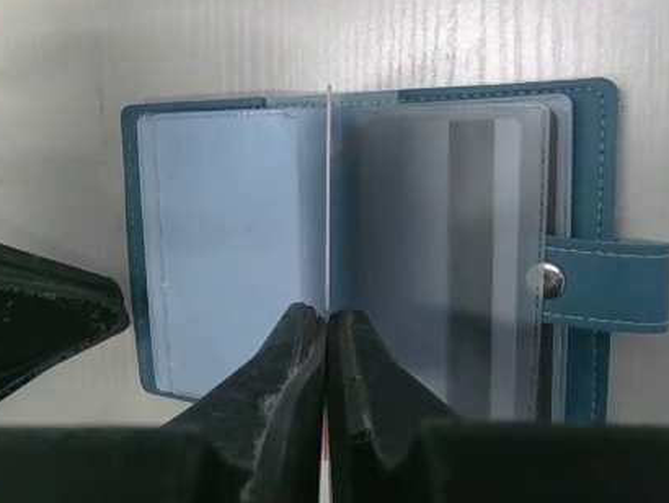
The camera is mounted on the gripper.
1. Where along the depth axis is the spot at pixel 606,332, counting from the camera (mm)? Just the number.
166
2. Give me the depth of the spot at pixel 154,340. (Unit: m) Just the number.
0.221
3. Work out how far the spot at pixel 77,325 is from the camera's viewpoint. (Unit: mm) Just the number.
209
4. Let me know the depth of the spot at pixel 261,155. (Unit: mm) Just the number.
194
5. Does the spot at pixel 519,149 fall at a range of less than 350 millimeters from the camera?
Yep
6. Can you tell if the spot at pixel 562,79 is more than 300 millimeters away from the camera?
Nope
